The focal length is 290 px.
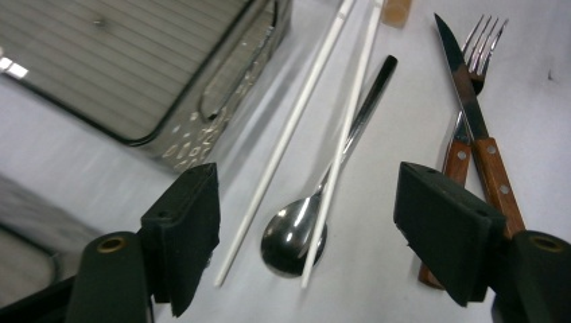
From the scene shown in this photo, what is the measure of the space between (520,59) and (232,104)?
0.762 feet

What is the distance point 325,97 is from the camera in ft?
0.712

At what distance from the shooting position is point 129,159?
0.647ft

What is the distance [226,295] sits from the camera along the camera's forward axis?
0.578ft

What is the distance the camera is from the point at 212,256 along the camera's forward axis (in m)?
0.182

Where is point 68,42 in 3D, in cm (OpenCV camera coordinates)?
(-16.4, -9.0, 21.9)

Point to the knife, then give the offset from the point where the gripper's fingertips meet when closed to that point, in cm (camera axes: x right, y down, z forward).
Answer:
[472,106], offset (12.6, -4.7, 9.7)

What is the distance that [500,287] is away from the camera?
0.206 ft

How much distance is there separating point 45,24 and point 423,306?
335 mm

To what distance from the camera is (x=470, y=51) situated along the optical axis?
232mm

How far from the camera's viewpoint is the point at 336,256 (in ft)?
0.609

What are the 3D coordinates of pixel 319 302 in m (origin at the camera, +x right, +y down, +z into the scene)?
(0.021, 0.086, 0.178)

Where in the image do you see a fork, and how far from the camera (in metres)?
[482,46], 0.235 metres

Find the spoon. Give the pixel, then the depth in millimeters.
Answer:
(296,233), 187 millimeters

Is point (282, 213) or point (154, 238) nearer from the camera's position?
point (154, 238)

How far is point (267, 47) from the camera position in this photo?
0.666 feet

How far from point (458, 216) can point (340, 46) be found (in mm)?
191

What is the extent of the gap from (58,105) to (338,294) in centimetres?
17.7

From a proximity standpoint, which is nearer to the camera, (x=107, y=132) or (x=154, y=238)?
(x=154, y=238)
